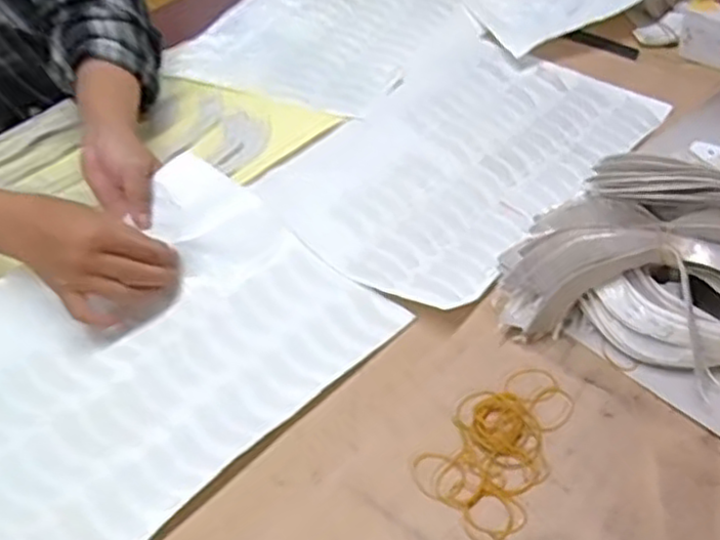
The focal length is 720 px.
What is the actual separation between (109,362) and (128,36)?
37.5cm

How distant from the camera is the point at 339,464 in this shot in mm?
590

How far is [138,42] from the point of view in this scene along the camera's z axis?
2.909 feet

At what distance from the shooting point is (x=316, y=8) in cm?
110.8

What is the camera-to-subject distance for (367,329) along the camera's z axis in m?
0.68

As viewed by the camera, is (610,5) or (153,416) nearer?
(153,416)

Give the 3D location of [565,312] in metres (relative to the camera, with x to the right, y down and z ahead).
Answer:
(0.188, 0.037, 0.633)

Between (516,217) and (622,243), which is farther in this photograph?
(516,217)

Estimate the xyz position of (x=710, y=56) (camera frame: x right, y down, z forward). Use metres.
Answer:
(0.453, -0.281, 0.884)

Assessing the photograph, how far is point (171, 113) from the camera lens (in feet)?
3.22

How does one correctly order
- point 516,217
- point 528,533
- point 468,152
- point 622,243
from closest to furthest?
point 528,533
point 622,243
point 516,217
point 468,152

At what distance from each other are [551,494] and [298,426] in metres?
0.22

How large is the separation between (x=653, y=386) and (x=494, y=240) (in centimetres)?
23.0

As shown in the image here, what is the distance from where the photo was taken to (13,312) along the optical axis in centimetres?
73.2

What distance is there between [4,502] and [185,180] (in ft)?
1.09

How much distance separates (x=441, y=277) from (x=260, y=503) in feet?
0.88

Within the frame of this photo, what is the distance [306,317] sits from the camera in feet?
2.29

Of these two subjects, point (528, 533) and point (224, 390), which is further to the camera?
point (224, 390)

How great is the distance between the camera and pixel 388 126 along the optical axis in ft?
2.94

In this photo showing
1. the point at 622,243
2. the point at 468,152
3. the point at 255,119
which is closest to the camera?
the point at 622,243

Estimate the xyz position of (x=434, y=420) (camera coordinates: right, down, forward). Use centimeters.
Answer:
(6.4, 12.8, 60.4)

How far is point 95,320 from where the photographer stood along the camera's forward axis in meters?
0.71

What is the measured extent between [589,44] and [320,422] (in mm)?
654
